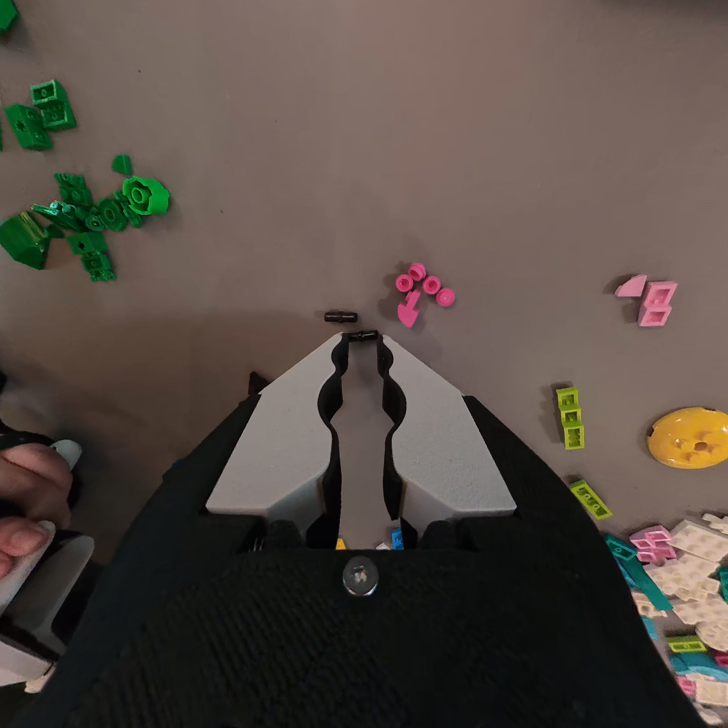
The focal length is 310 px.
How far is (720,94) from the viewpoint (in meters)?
0.10

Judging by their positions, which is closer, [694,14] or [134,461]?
[694,14]

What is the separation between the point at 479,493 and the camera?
6.7 centimetres

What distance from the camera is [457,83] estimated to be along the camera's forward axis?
109 millimetres

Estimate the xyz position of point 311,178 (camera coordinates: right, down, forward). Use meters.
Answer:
(-0.023, -0.081, 0.134)

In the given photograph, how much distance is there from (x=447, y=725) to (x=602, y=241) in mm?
146

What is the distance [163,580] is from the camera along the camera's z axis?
5.3cm

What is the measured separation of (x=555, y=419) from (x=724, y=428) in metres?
0.06

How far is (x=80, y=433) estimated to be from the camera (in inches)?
9.93

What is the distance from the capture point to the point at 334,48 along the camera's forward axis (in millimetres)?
114

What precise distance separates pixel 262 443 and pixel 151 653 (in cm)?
4.2

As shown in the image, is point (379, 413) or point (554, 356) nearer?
point (554, 356)

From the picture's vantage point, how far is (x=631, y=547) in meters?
0.16

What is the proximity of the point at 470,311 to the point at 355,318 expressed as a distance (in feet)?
0.18

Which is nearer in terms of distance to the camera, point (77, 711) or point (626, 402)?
point (77, 711)

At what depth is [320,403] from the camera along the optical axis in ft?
0.31

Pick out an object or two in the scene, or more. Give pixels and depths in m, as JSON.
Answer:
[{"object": "small black pin", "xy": [360, 335], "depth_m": 0.153}, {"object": "yellow dome", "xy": [687, 437], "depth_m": 0.133}]

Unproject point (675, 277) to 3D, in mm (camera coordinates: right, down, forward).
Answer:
(119, -33, 117)
